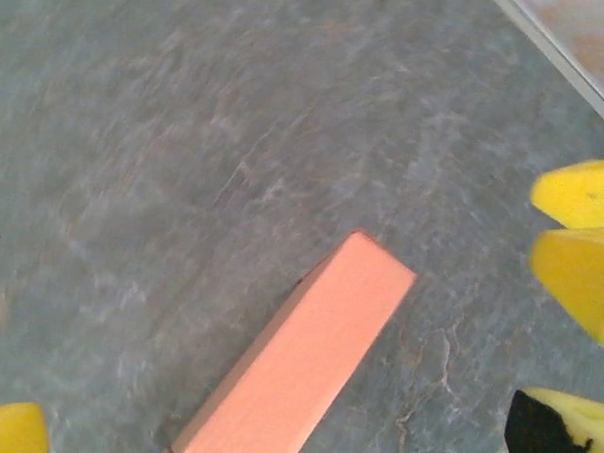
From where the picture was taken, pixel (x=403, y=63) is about 45 centimeters away.
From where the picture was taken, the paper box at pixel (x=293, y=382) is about 21 centimeters away.
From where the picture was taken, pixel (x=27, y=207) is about 31 centimeters away.
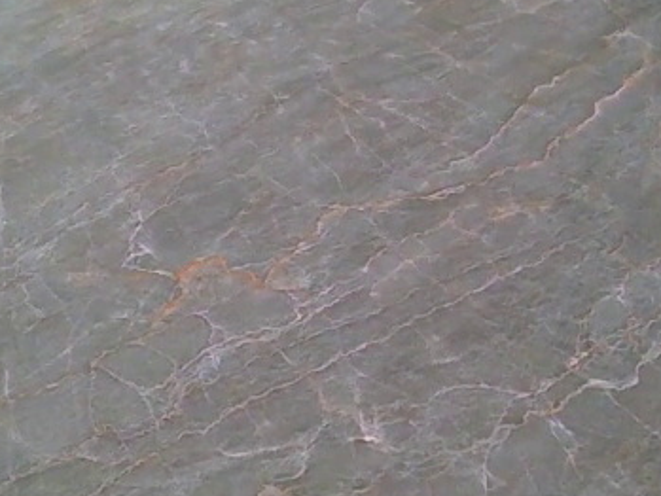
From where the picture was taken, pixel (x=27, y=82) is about 33 centimeters away.
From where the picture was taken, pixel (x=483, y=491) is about 16 centimeters away.
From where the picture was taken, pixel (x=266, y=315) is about 21 centimeters away.
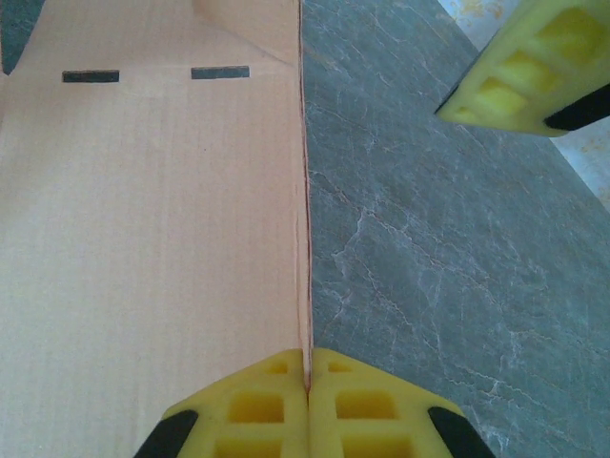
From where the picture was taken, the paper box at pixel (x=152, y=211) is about 13 centimeters away.
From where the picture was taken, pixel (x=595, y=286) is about 37 centimeters away.
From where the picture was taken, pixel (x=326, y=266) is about 20 centimeters away.
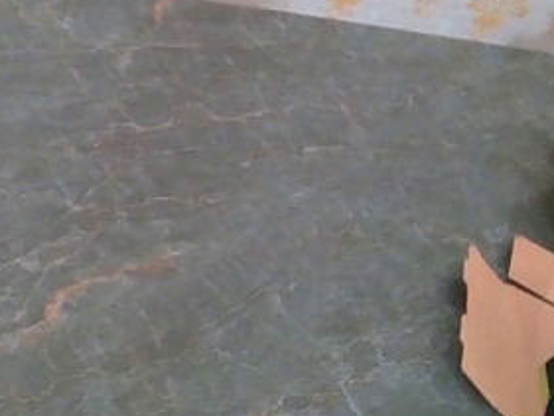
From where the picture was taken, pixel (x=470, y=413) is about 45 centimeters away.
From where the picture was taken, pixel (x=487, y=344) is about 48 centimeters away.
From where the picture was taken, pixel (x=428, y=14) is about 68 centimeters away.
